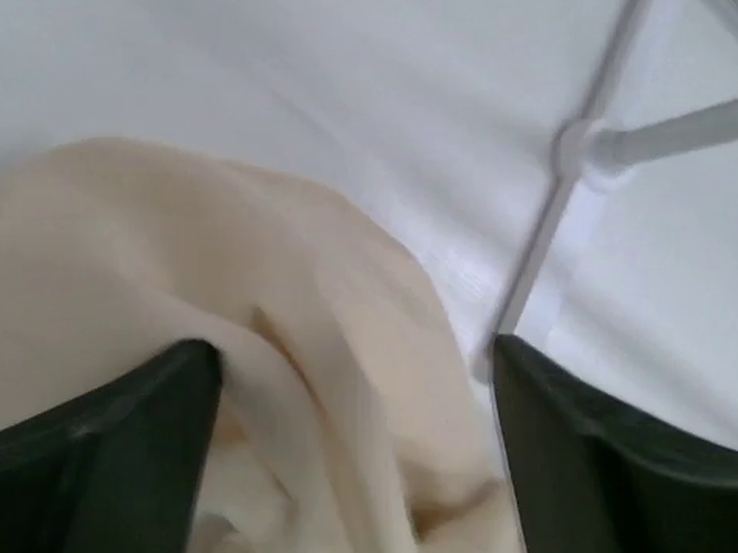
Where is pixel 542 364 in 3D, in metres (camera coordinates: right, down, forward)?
(0.033, 0.017, 0.116)

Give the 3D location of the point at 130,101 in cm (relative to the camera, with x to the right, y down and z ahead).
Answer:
(-14.8, -10.9, 38.0)

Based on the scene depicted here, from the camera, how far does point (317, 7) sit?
414 mm

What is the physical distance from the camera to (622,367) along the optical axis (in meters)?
0.480

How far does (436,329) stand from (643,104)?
257 millimetres

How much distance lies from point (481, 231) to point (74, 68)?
0.287m

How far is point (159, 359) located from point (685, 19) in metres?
0.540

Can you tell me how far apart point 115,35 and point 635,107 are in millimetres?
371

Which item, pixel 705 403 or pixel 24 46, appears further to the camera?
pixel 705 403

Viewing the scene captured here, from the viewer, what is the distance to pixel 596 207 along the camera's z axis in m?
0.453

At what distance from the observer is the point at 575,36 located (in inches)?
18.59

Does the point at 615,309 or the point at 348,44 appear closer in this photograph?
the point at 348,44

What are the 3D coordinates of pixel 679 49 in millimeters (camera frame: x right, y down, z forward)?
(257, -188, 501)

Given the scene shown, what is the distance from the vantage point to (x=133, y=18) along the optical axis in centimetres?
38.1

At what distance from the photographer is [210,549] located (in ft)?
1.228

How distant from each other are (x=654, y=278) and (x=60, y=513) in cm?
49.5

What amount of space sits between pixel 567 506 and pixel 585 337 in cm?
40.6

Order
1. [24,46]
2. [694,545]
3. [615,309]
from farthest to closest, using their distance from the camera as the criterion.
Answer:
[615,309]
[24,46]
[694,545]

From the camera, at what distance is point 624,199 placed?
48.2cm

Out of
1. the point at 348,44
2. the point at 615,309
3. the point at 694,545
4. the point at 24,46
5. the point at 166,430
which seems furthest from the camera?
the point at 615,309

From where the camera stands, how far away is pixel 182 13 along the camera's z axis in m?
0.390

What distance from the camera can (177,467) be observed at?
118 millimetres

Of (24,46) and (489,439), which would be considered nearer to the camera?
(24,46)
